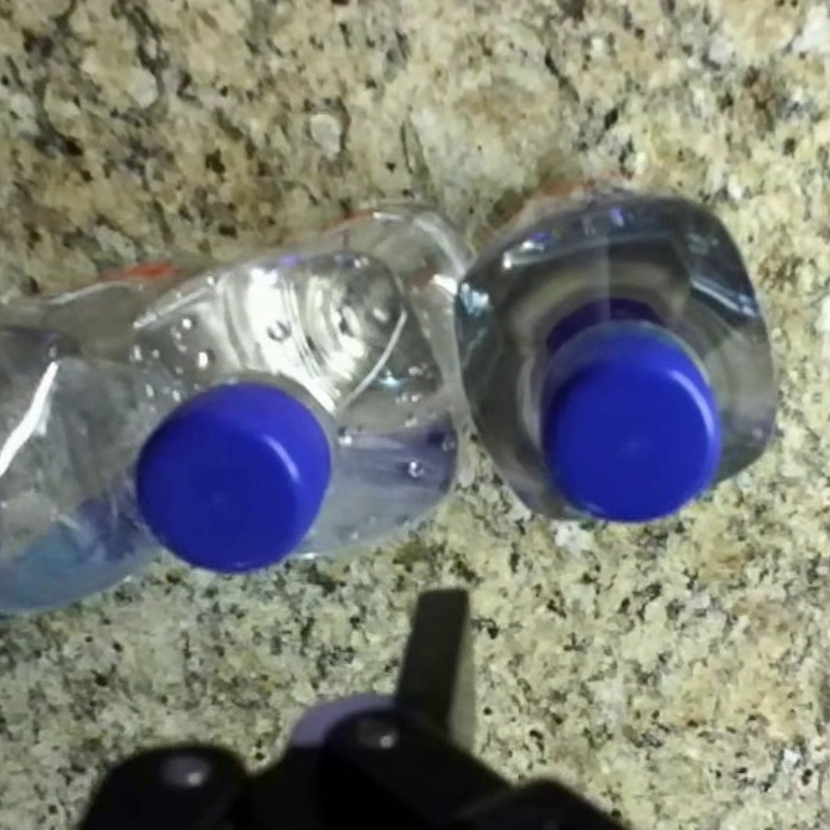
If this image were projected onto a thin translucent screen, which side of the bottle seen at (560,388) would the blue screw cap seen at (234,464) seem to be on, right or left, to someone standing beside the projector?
left
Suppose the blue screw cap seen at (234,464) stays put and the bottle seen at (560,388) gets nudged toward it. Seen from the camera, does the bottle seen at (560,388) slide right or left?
left
